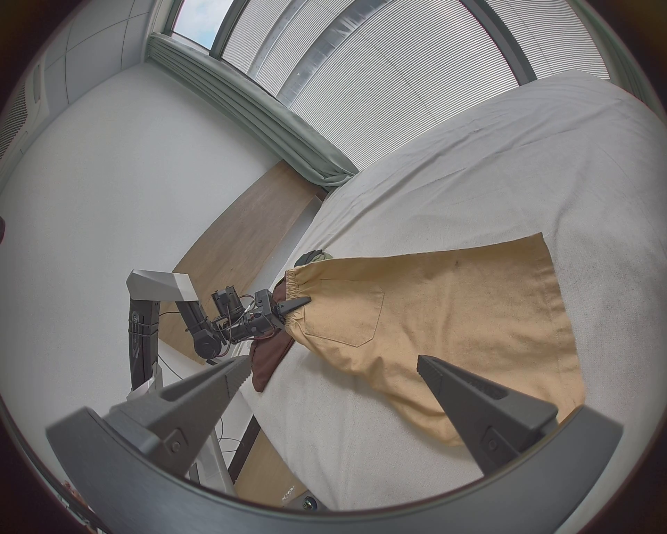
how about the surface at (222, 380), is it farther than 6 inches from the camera No
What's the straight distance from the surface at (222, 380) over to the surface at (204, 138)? 61.5 inches
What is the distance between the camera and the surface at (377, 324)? 11.0 inches
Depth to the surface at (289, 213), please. 48.1 inches
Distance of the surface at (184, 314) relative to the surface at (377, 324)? 14.9 inches
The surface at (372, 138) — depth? 42.0 inches
